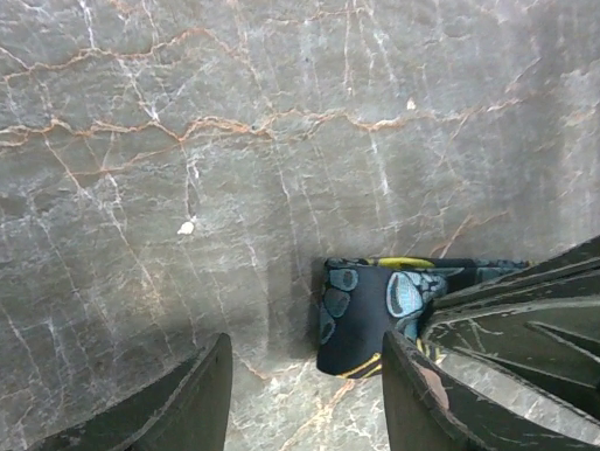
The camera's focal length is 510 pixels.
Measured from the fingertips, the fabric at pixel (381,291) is 3.3 centimetres away.
